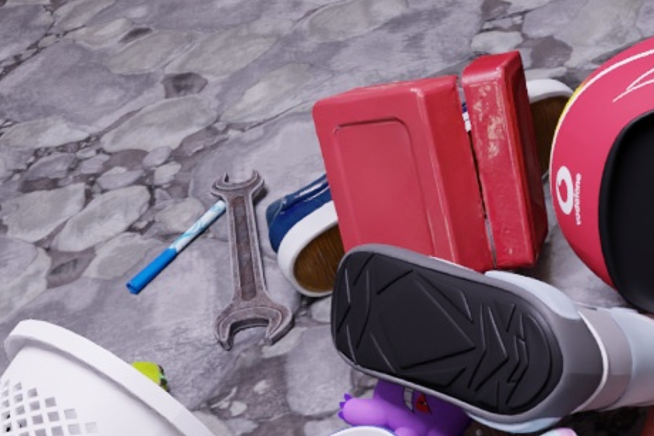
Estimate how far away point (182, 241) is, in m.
1.224
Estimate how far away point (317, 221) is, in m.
1.069
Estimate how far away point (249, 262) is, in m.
1.172
